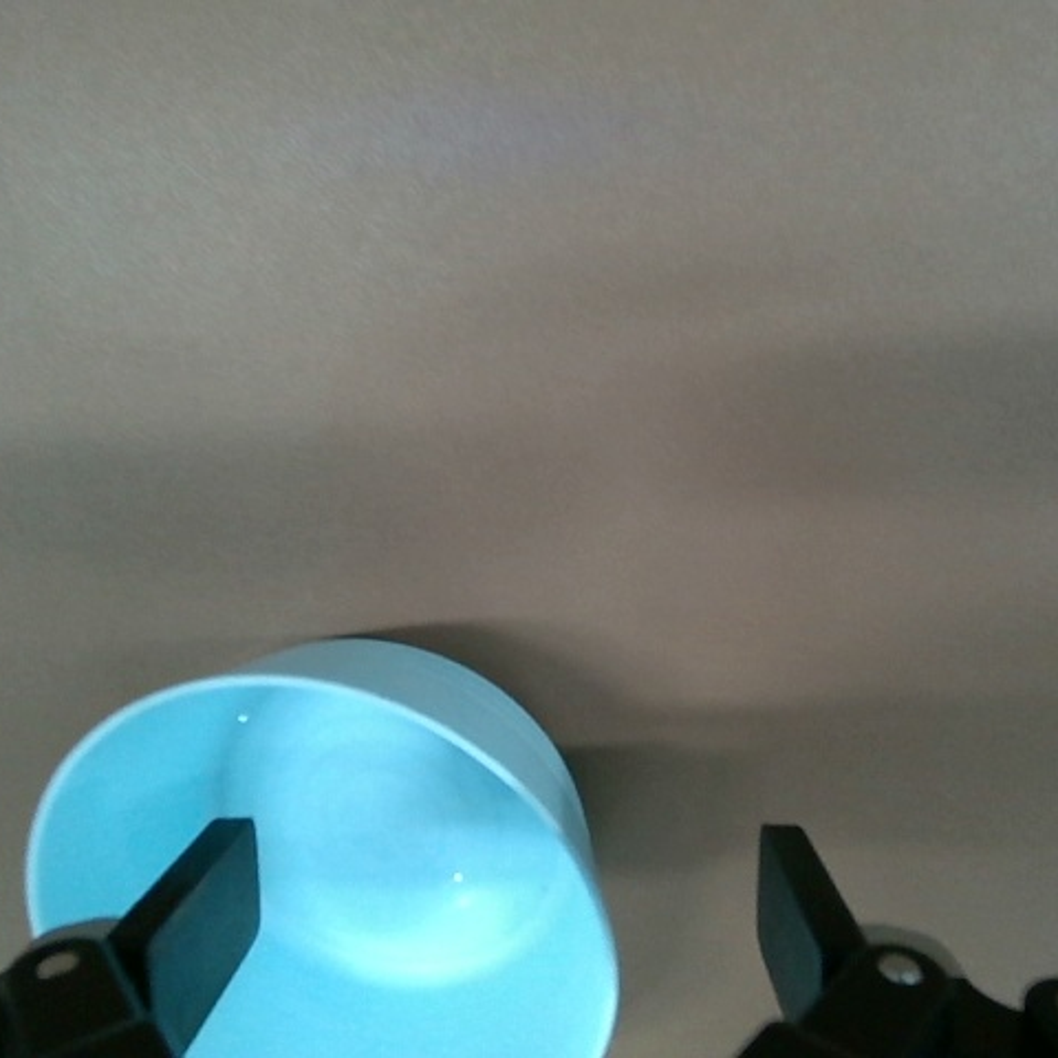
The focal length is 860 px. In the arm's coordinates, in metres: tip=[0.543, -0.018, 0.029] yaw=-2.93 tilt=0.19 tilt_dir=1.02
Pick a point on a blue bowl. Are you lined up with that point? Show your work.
Blue bowl: pixel (437, 924)
Going straight down, the gripper lands at: (544, 749)
Offset right in the image: about -0.028 m
Offset up in the image: about -0.050 m
Image right, in the arm's axes = (cos(yaw), sin(yaw)) = (cos(-2.93), sin(-2.93)) = (-0.978, -0.210)
Image up, in the arm's axes = (-sin(yaw), cos(yaw)) = (0.210, -0.978)
Move = offset right * image right + offset up * image up = -0.028 * (-0.978, -0.210) + (-0.050) * (0.210, -0.978) = (0.017, 0.055) m
Goal = tip + move = (0.543, -0.018) + (0.017, 0.055) = (0.560, 0.037) m
Length of the move = sqrt(0.017^2 + 0.055^2) = 0.058 m
Lined up (within 0.02 m)? 0.058 >= 0.02, so no
